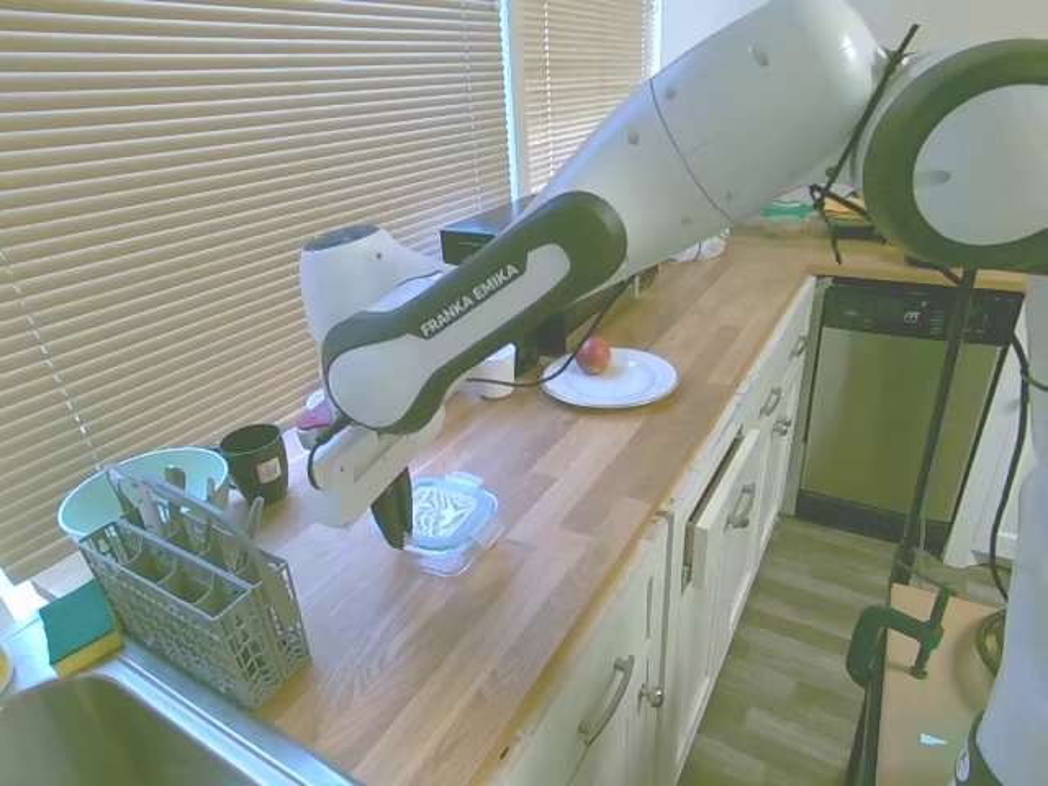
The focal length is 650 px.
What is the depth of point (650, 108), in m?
0.395
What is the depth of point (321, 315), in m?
0.560
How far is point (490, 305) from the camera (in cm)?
42.7
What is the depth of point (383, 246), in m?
0.550
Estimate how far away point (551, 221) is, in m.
0.399
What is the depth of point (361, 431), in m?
0.614
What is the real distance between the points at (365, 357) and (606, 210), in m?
0.195
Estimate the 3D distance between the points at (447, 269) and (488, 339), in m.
0.147
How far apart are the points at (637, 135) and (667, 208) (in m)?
0.048
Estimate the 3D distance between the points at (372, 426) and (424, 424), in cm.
3.9
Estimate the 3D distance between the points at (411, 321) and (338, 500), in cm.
22.6
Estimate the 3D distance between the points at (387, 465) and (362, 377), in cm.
21.2
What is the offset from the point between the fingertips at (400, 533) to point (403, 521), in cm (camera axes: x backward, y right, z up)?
1.8, 0.7, 1.7
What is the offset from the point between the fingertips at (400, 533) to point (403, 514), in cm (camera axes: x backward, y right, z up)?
1.7, 0.7, 2.4
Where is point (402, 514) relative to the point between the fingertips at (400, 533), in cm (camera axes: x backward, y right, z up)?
2.3, 0.6, 2.5
